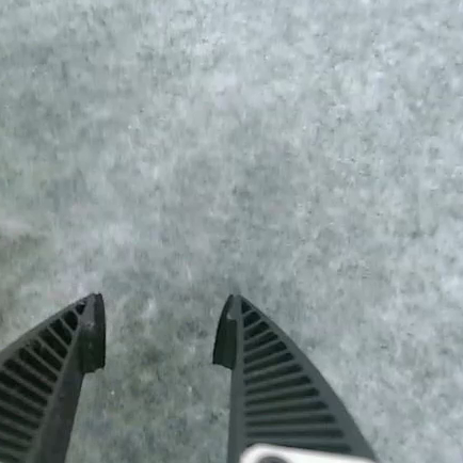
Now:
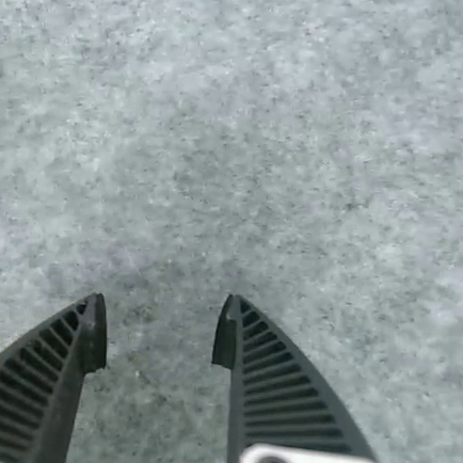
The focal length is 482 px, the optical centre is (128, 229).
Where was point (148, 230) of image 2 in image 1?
[206, 243]
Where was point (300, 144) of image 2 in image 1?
[364, 167]
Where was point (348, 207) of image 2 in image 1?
[412, 234]
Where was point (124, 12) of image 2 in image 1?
[189, 22]
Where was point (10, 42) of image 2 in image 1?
[75, 44]
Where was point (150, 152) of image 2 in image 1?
[212, 163]
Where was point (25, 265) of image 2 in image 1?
[80, 268]
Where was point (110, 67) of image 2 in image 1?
[173, 76]
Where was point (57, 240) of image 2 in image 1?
[113, 246]
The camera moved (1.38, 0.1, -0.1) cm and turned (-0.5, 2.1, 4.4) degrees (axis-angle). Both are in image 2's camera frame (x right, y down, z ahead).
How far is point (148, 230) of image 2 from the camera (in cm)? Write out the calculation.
Match in image 1: (206, 243)
Lens distortion: small
Without the rotation = (206, 243) rotated by (0.5, -2.1, -4.4) degrees = (189, 233)
Parallax in x = 189 − 148 = 41 px
Pixels from centre = 189 − 128 = 61 px
Depth = (focal length × move right − pixels from centre × move ahead) / parallax = (482 × 1.38 − 61 × (-0.1)) / 41 = (665.16 − (-6.1)) / 41 = 671.26 / 41 = 16.4 cm
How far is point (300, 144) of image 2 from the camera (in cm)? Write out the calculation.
Match in image 1: (364, 167)
Lens distortion: small
Without the rotation = (364, 167) rotated by (0.5, -2.1, -4.4) degrees = (337, 147)
Parallax in x = 337 − 300 = 37 px
Pixels from centre = 337 − 128 = 209 px
Depth = (focal length × move right − pixels from centre × move ahead) / parallax = (482 × 1.38 − 209 × (-0.1)) / 37 = (665.16 − (-20.9)) / 37 = 686.06 / 37 = 18.5 cm
